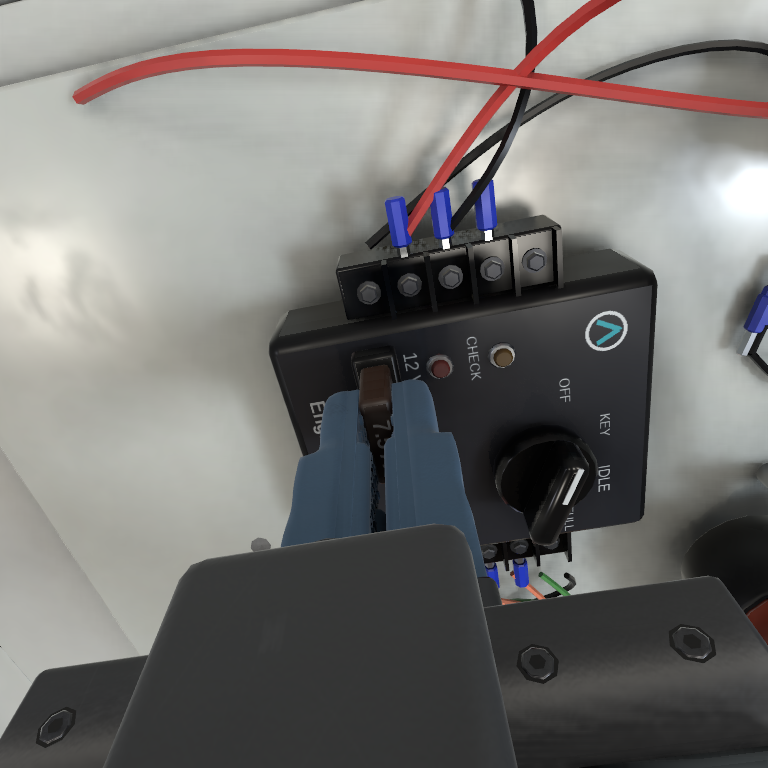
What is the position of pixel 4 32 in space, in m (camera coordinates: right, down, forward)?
(-0.120, -0.111, 0.165)

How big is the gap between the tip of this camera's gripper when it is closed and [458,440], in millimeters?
37

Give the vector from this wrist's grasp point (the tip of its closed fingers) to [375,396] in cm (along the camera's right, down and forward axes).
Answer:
(-0.2, -0.9, -1.6)

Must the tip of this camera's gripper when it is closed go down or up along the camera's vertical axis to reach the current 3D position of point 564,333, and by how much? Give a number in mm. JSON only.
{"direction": "up", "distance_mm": 28}

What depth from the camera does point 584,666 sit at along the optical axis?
60mm

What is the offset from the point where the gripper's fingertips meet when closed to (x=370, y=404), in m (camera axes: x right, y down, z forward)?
(-0.004, -0.007, -0.017)

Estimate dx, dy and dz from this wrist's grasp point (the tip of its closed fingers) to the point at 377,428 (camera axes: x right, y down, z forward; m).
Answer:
(-0.002, 0.000, -0.014)

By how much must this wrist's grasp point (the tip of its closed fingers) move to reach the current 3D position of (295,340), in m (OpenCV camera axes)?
(-0.028, -0.026, 0.009)

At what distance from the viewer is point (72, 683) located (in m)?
0.072

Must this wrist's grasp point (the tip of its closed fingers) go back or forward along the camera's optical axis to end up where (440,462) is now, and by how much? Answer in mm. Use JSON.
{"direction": "back", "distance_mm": 44}

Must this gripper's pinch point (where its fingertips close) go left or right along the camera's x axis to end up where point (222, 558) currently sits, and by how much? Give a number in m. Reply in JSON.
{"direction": "left", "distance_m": 0.017}

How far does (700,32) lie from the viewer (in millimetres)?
155

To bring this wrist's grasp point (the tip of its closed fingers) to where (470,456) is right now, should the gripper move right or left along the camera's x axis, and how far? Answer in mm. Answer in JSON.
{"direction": "right", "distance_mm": 31}

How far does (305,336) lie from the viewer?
0.167 metres

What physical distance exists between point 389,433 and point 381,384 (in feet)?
0.046

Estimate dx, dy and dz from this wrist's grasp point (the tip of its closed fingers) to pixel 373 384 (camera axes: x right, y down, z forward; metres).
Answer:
(-0.003, -0.012, -0.010)

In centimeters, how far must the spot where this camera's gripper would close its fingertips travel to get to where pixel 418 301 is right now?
4.1

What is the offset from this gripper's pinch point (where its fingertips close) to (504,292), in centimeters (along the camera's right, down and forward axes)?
(3.8, -4.1, 0.6)
